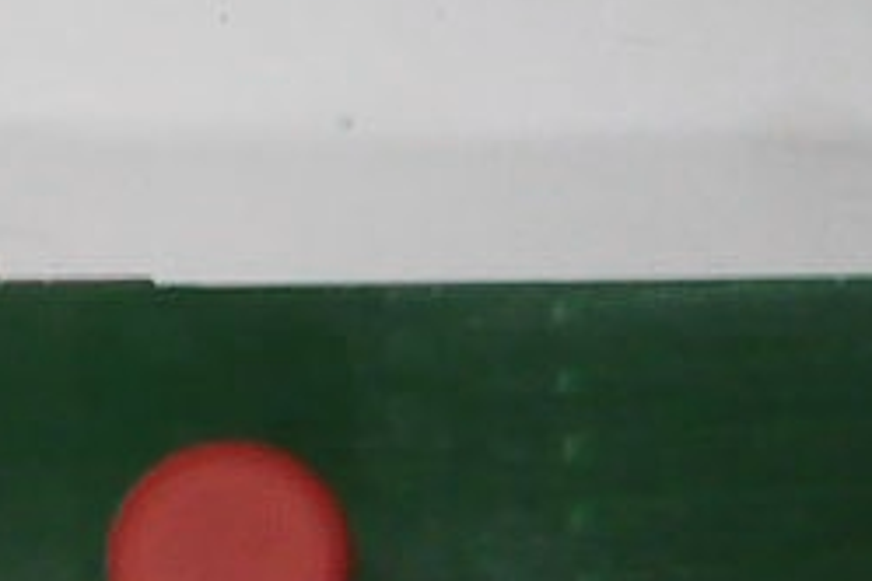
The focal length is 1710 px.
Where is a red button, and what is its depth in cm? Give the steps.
Location: (232, 540)
Opposite edges: (110, 561), (351, 561)
Apparent size = 351 - 110 = 241 px
Actual size ≈ 4.1 cm
Depth = focal length * actual size / apparent size = 1710 * 4.1 / 241 = 29.1 cm
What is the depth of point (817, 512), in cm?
34.2
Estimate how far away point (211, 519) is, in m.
0.293
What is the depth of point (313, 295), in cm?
36.0
